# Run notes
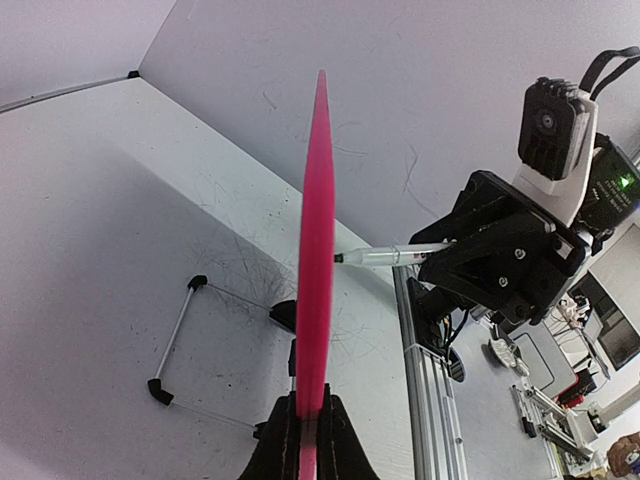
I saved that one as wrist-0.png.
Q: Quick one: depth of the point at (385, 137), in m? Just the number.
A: 0.670
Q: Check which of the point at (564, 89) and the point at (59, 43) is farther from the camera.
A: point at (59, 43)
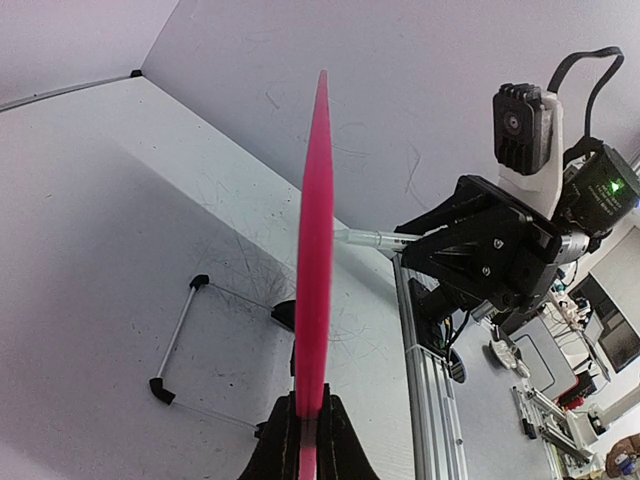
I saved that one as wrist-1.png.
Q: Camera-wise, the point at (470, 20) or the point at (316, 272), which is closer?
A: point at (316, 272)
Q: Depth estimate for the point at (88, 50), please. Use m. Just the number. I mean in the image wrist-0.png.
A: 0.449
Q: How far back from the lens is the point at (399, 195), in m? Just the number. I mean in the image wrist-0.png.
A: 0.723
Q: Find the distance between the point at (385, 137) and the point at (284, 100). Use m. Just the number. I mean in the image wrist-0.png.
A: 0.220
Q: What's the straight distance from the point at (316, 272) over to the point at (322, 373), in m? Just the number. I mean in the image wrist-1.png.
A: 0.025
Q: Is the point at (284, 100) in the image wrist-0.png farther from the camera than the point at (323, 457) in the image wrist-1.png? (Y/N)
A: Y
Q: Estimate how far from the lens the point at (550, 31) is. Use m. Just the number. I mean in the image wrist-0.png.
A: 0.510
